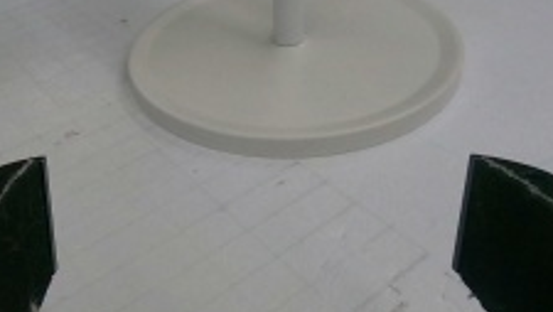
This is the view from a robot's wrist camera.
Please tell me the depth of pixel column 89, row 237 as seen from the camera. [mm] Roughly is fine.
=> ~235 mm
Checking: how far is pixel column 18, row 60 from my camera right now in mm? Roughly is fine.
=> ~367 mm
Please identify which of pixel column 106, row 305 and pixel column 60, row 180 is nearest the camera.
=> Pixel column 106, row 305
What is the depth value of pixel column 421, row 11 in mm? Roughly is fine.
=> ~372 mm
